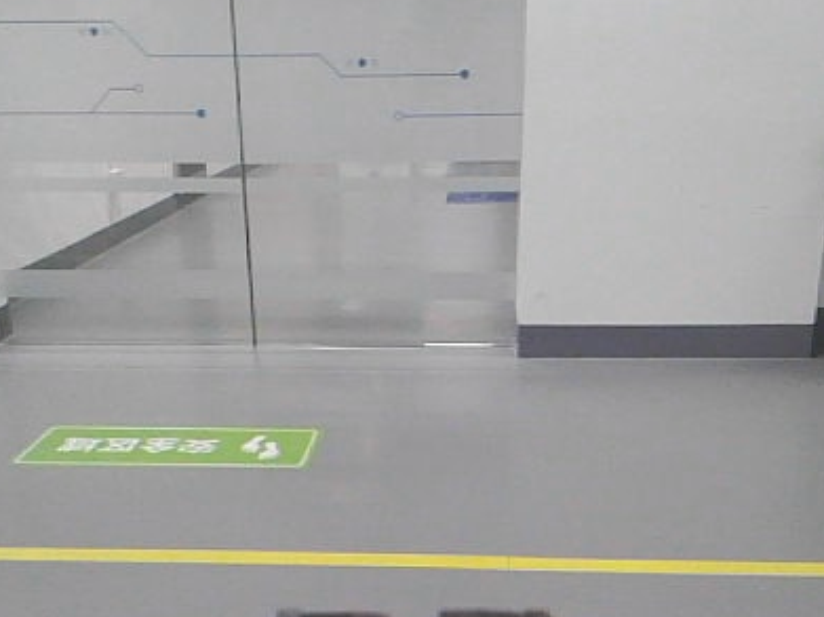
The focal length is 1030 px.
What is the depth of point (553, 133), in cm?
331.9
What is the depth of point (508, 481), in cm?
251.0
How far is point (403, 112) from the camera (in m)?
3.36
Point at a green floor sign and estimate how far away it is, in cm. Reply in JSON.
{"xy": [64, 447], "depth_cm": 278.2}
